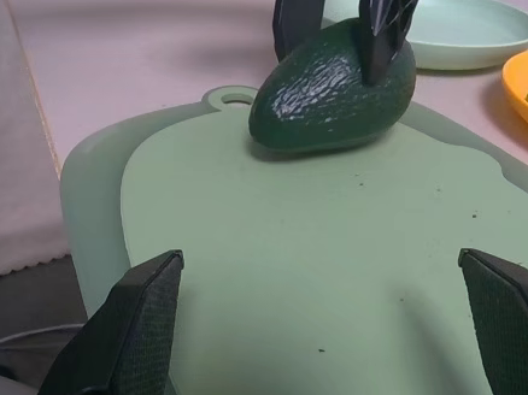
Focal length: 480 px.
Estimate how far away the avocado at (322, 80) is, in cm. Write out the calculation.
Real span ~ 5.7 cm
Edges: (298, 47), (368, 141)
Span in the image = sqrt((368 - 298)**2 + (141 - 47)**2) = 117 px
Depth = focal length * real span / span in the image = 480 * 5.7 / 117 = 23.4 cm
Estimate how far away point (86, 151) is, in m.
0.232
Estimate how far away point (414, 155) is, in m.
0.244
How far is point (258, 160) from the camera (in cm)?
23.5
